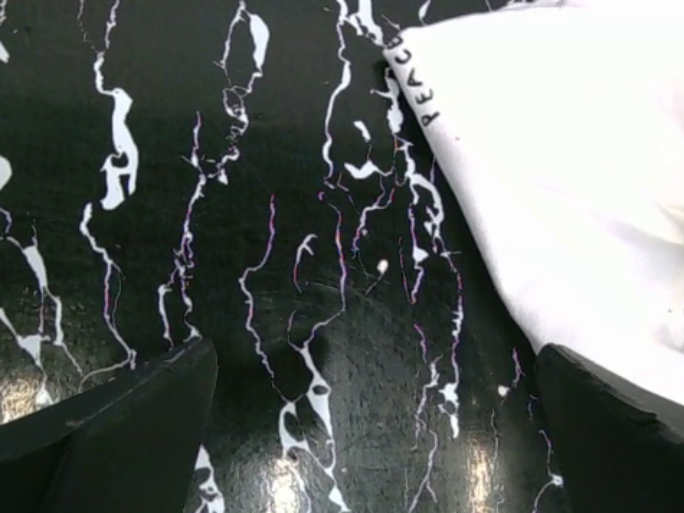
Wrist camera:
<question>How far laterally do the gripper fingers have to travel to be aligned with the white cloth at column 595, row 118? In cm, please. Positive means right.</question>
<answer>11.2</answer>
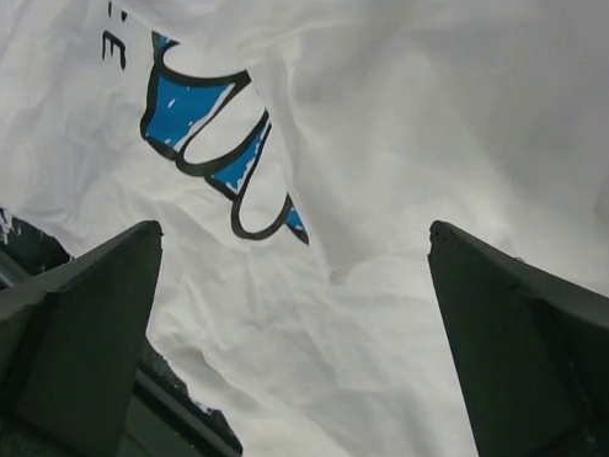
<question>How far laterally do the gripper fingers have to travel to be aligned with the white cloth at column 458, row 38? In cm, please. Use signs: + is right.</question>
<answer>7.3</answer>
